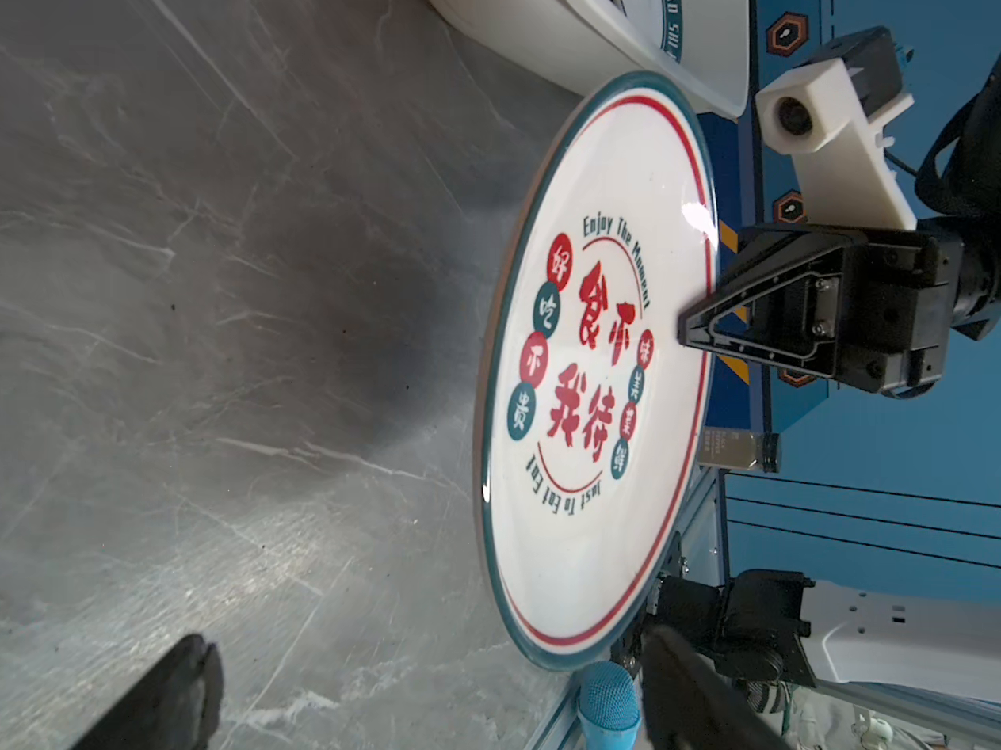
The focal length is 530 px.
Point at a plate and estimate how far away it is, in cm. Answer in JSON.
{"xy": [594, 386], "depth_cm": 21.1}
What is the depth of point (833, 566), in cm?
73.3
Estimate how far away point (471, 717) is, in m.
0.328
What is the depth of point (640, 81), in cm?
18.6
